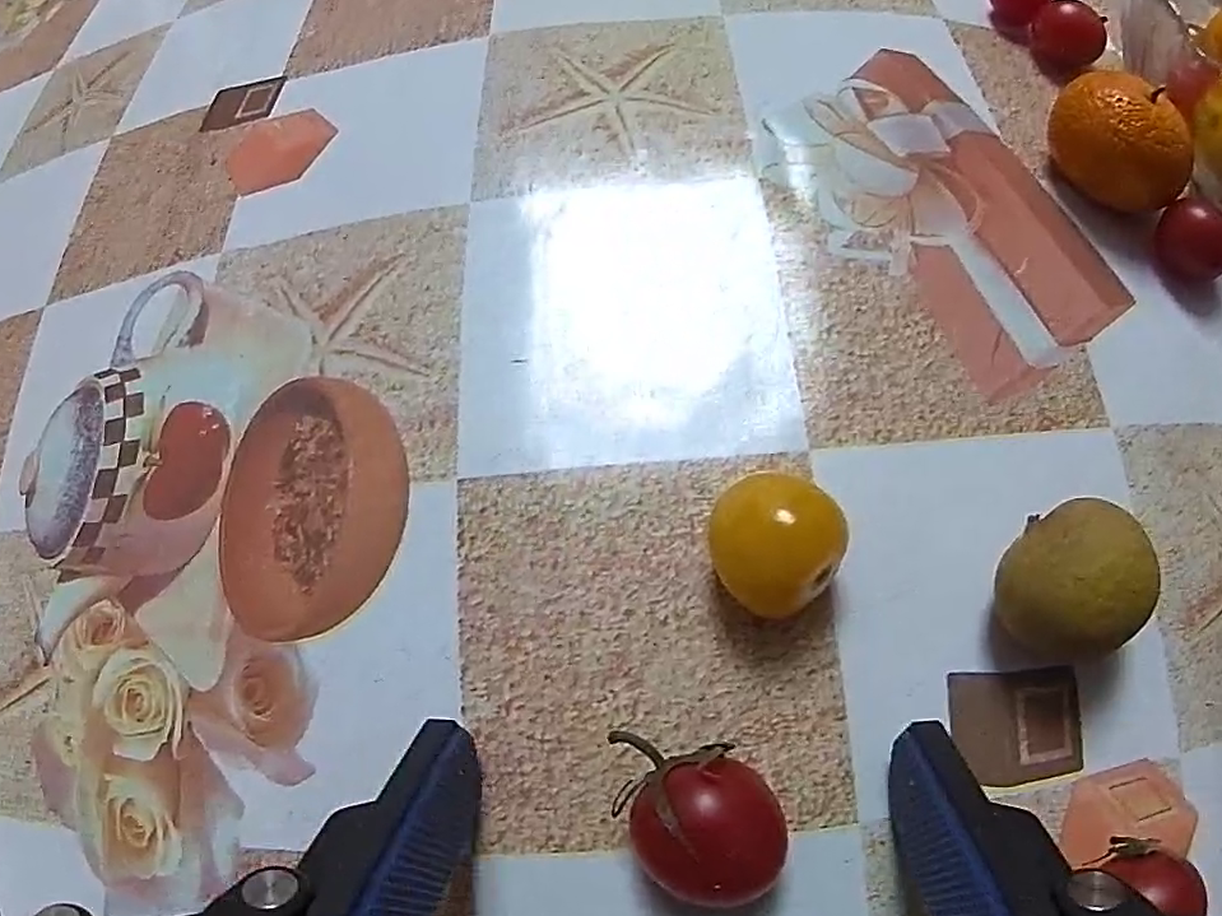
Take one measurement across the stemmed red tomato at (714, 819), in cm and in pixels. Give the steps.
Actual span: about 2.4 cm
Endpoints: (616, 819), (785, 819)
Span in pixels = 785 - 616 = 169 px
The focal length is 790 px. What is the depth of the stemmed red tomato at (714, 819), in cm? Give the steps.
Distance from the camera = focal length * actual span / span in pixels = 790 * 2.4 / 169 = 11.2 cm
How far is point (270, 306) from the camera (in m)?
0.151
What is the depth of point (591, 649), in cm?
12.8
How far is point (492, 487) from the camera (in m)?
0.137
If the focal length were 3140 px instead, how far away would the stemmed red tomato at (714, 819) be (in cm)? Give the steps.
Distance from the camera = focal length * actual span / span in pixels = 3140 * 2.4 / 169 = 44.6 cm
